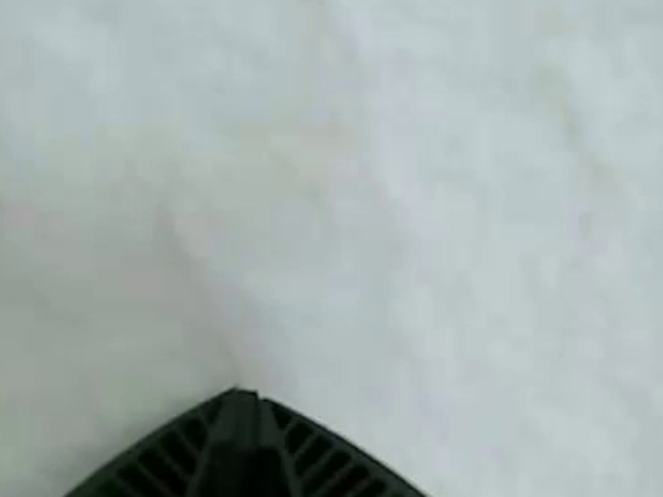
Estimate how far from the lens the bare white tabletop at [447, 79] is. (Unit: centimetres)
12.9

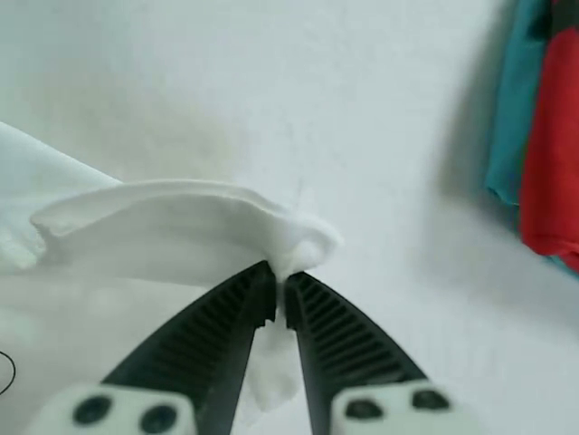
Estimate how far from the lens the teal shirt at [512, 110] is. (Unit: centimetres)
18.4

